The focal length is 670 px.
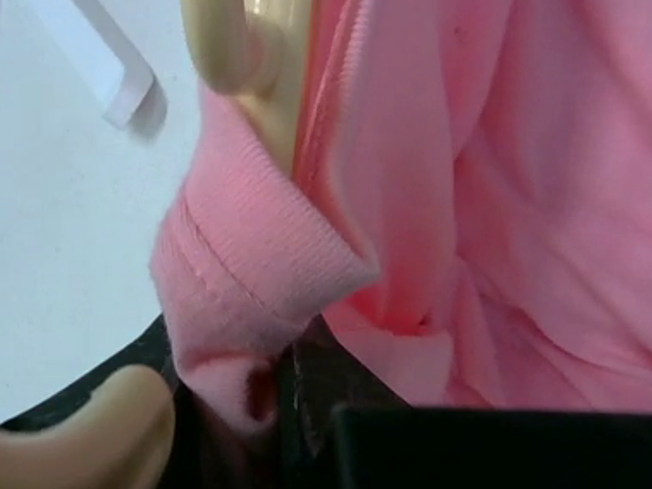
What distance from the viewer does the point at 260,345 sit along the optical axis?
0.320 feet

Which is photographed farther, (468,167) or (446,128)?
(468,167)

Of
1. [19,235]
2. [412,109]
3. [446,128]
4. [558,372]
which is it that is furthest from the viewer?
[19,235]

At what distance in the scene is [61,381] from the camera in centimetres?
45.0

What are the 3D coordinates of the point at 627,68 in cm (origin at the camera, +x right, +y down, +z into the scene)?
(10.9, -6.4, 25.2)

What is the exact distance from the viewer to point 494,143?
0.280 m

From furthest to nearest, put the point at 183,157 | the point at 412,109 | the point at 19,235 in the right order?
the point at 19,235 → the point at 183,157 → the point at 412,109

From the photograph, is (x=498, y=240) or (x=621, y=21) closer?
(x=621, y=21)

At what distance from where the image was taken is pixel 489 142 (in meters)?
0.281

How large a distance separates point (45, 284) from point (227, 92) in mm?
391

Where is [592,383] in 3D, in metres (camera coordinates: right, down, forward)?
(0.103, 0.054, 0.272)

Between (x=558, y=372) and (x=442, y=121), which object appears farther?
(x=558, y=372)

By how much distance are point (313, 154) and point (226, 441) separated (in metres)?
0.045

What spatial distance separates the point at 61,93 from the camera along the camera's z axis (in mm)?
407

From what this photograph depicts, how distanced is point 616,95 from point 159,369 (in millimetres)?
220

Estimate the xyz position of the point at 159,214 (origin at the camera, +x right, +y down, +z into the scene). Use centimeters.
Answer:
(-9.6, -1.7, 38.1)

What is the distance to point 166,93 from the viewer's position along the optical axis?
36.4cm

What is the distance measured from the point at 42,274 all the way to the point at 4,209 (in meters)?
0.057

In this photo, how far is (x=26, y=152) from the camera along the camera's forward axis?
0.432m

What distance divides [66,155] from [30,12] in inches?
3.75

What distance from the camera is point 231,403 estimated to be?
0.303 feet

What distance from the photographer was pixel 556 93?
0.266 meters
